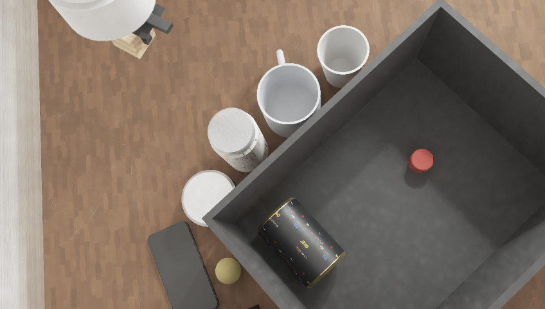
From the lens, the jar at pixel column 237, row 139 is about 0.63 metres away.
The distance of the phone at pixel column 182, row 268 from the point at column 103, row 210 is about 0.16 metres.
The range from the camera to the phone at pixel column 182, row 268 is 0.74 metres.
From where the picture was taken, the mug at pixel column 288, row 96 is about 0.78 metres away.
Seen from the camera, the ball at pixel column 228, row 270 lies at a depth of 0.71 metres.
